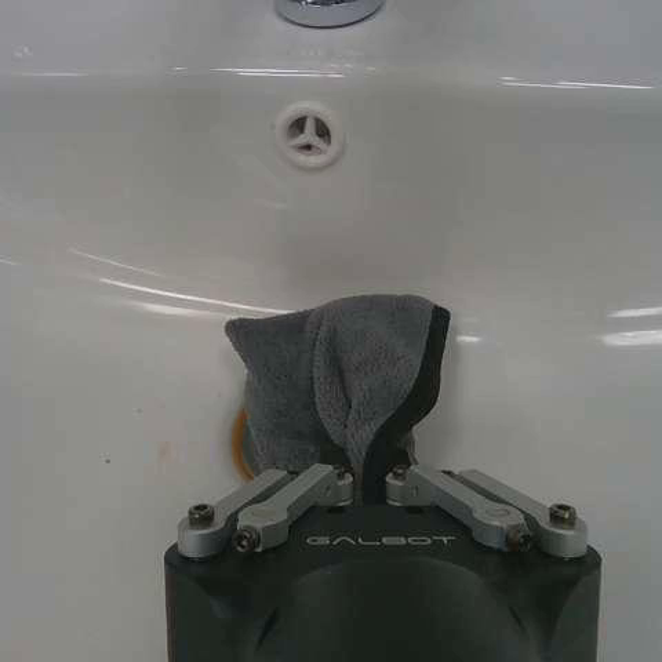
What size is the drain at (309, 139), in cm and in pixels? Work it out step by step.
Physical span ≈ 2.7 cm
Endpoints: (293, 106), (323, 166)
Apparent span = √((323 - 293)² + (166 - 106)²) = 67 px
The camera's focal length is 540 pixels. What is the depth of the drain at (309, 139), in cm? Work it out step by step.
Depth = focal length × physical span / apparent span = 540 × 2.7 / 67 = 21.8 cm
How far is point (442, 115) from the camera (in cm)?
20.7
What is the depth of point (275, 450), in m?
0.20
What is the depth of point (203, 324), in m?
0.28
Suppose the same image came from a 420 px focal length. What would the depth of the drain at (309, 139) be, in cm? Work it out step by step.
Depth = focal length × physical span / apparent span = 420 × 2.7 / 67 = 16.9 cm
